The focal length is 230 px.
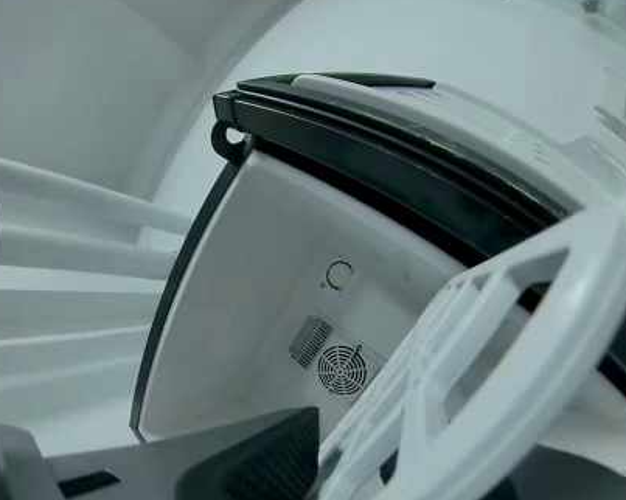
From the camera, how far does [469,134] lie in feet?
0.354

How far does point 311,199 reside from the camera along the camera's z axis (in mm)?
200

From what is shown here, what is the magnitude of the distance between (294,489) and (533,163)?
0.634ft

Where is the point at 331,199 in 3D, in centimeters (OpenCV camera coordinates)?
(1.3, -3.6, 16.9)

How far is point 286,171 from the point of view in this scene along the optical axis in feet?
0.623

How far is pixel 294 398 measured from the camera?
1.181ft

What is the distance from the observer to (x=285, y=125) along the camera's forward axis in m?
0.151

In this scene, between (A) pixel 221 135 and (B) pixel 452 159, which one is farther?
(A) pixel 221 135

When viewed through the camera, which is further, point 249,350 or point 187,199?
point 187,199

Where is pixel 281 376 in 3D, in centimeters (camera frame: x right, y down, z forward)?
(-6.1, 21.9, 37.7)

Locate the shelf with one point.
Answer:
[525,390]

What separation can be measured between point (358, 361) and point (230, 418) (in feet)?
0.784

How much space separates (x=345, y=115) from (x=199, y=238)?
164mm

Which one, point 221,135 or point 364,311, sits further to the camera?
point 364,311

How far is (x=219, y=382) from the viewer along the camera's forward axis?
0.332 metres

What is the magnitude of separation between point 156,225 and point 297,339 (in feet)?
2.861

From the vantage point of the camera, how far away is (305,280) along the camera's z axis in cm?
38.4

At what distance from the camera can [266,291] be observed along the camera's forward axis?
325 millimetres
